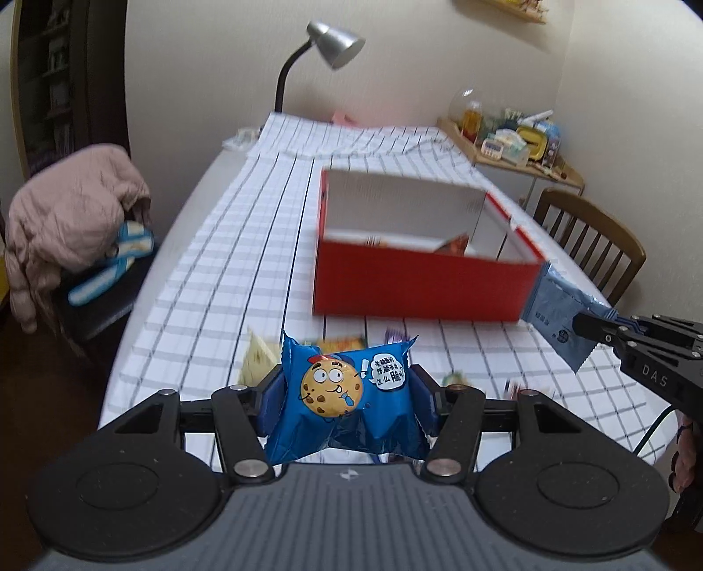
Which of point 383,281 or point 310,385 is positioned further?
point 383,281

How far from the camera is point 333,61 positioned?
772 mm

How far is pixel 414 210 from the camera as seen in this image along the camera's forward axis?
0.523 meters

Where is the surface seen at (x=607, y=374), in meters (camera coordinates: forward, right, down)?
(0.352, 0.373, 0.120)

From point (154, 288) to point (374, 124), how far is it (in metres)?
1.086

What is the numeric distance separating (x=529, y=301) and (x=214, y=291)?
35.8 centimetres

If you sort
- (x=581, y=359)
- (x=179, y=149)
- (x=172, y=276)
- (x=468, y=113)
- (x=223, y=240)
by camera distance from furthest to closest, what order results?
1. (x=179, y=149)
2. (x=468, y=113)
3. (x=223, y=240)
4. (x=172, y=276)
5. (x=581, y=359)

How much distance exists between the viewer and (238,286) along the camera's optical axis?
0.407 m

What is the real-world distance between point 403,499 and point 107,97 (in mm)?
2935

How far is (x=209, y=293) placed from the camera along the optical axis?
391 millimetres

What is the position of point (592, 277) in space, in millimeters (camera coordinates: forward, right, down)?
(938, 871, -49)

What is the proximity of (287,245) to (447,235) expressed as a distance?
276 mm

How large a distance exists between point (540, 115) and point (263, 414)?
5.196 feet

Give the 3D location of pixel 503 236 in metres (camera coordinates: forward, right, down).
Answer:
(0.450, 0.233, -0.082)

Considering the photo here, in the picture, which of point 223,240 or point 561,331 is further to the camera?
point 223,240

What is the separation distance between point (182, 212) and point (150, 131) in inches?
32.56

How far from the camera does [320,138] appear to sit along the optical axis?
0.957 metres

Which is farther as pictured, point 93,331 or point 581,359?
point 93,331

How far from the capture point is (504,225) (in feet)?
1.469

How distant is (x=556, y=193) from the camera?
945 mm

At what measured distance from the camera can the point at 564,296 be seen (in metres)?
0.225

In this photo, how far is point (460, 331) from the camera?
15.49 inches

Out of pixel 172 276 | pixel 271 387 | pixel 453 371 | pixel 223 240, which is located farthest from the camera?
pixel 223 240
